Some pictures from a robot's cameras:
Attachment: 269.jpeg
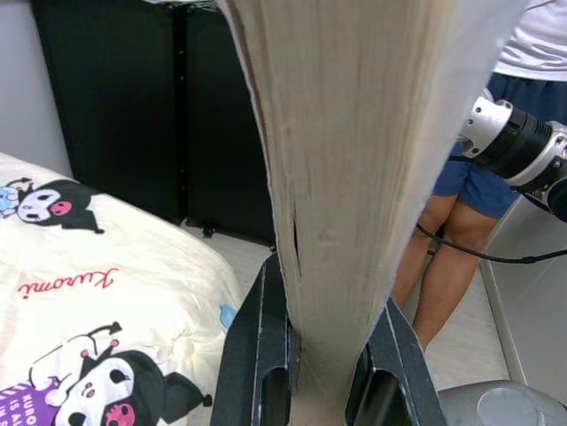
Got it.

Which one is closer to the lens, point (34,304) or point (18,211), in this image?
Point (34,304).
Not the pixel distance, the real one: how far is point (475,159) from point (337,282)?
349mm.
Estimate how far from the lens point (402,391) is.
62mm.
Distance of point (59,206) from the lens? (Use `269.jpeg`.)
635mm.
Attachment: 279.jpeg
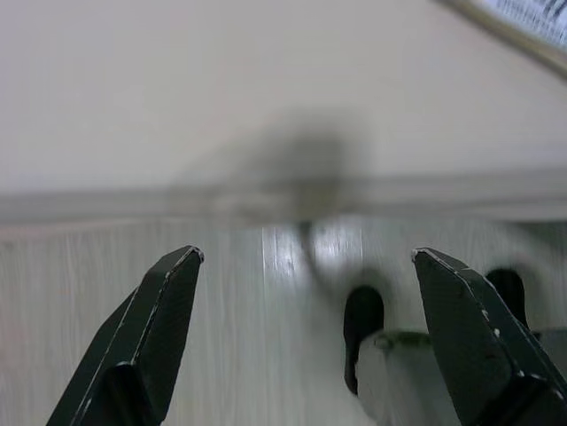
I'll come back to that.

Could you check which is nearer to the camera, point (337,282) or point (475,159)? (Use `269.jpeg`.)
Point (337,282).
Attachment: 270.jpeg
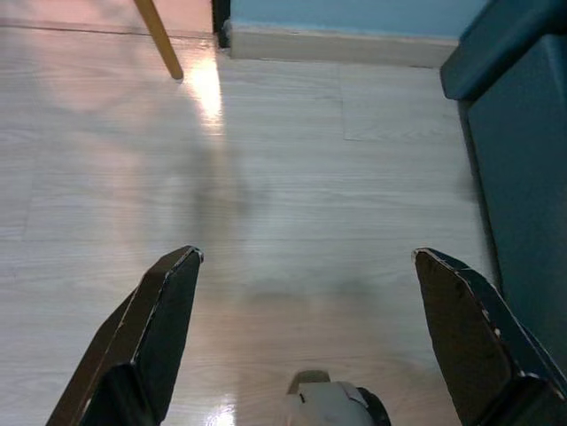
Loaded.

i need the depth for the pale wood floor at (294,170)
649mm.
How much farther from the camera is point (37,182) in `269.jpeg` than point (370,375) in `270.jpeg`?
87mm.
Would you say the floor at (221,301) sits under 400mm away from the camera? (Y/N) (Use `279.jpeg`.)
N.
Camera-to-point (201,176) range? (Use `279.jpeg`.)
246mm.
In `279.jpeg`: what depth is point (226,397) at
708mm.
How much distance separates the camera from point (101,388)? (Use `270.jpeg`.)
62mm.
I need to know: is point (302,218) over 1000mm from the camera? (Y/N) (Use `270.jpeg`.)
N.
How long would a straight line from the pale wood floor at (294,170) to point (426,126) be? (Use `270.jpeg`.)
292mm.
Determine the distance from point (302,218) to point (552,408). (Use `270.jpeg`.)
557mm.
